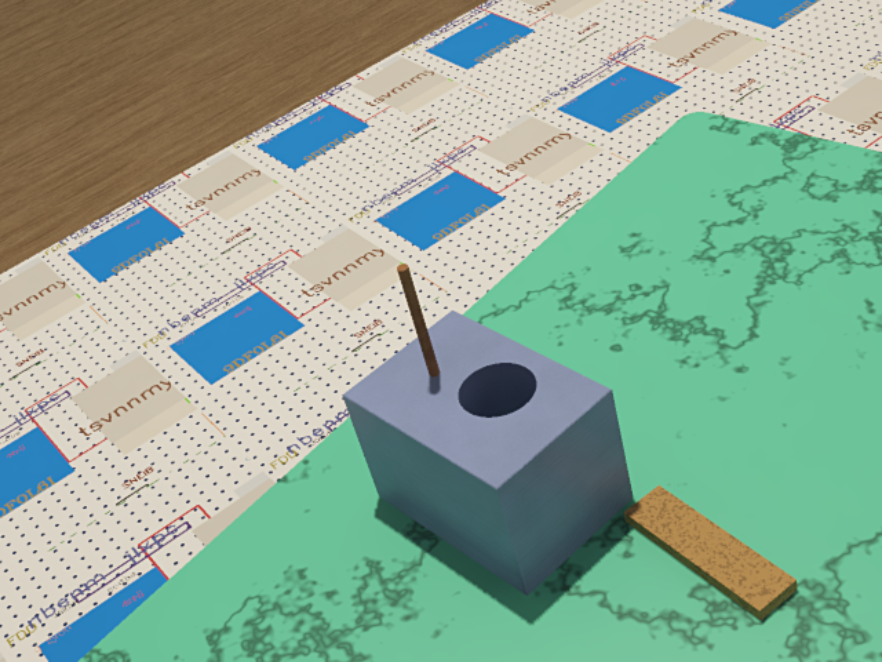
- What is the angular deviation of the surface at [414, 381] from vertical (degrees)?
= 90
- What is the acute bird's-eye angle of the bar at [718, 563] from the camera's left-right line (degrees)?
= 53
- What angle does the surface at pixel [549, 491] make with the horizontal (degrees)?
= 90
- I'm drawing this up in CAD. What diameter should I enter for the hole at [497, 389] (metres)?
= 0.04
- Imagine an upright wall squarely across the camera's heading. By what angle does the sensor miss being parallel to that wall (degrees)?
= 38
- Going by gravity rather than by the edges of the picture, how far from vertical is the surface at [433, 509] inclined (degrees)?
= 0
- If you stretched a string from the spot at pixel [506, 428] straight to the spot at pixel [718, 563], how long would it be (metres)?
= 0.11
